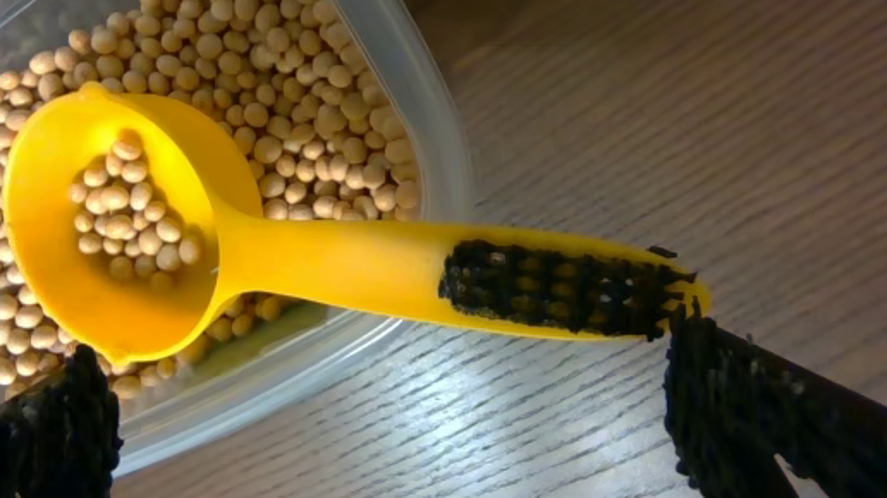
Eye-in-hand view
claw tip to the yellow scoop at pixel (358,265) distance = 3 cm.
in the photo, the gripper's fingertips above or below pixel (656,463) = Above.
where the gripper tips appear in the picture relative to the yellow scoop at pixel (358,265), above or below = Below.
